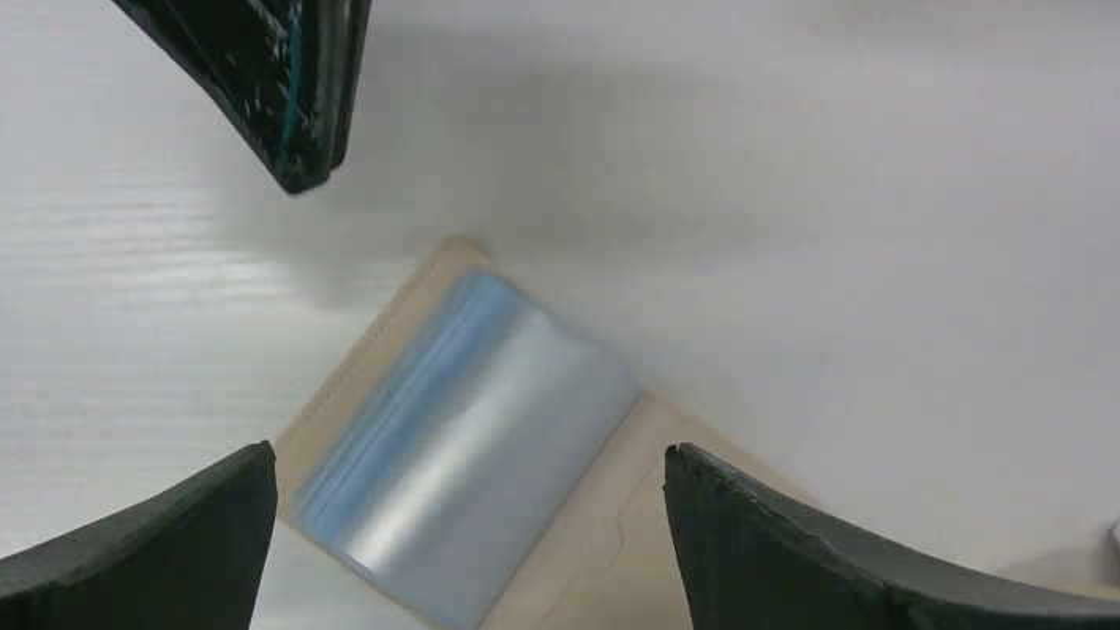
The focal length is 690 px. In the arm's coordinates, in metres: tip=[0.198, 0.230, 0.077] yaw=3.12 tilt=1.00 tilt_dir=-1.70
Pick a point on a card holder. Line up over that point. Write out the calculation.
Card holder: at (495, 520)
Where the gripper would land: (432, 453)
Gap right in the picture ~ 0.020 m
Gap up in the picture ~ -0.021 m
Picture right, in the arm's axes = (cos(yaw), sin(yaw)) = (cos(3.12), sin(3.12)) = (-1.000, 0.022)
Picture up, in the arm's axes = (-sin(yaw), cos(yaw)) = (-0.022, -1.000)
Move = gap right * picture right + gap up * picture up = 0.020 * (-1.000, 0.022) + (-0.021) * (-0.022, -1.000) = (-0.020, 0.021) m
New position = tip + move = (0.198, 0.230) + (-0.020, 0.021) = (0.178, 0.251) m
Distance to move = sqrt((-0.020)**2 + 0.021**2) = 0.029 m
Lined up already (within 0.02 m)? 0.029 >= 0.02, so no
